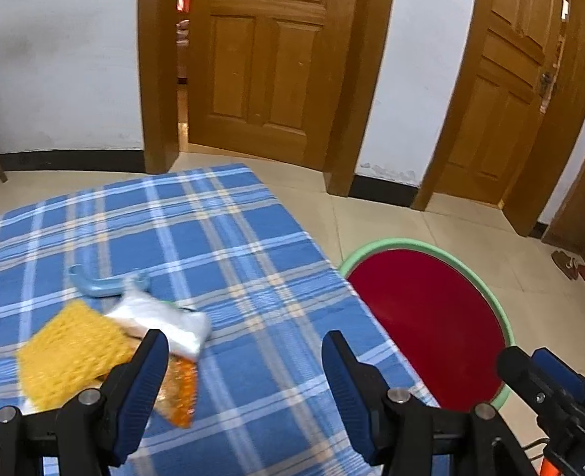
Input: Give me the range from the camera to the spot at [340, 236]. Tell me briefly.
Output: Roughly 126.5 centimetres.
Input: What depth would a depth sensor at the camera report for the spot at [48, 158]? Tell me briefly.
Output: That's 126.1 centimetres.
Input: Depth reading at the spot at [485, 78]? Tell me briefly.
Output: Roughly 126.9 centimetres.
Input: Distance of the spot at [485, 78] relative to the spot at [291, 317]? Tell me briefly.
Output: Approximately 173.6 centimetres.
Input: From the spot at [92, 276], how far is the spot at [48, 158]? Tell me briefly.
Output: I get 159.1 centimetres.
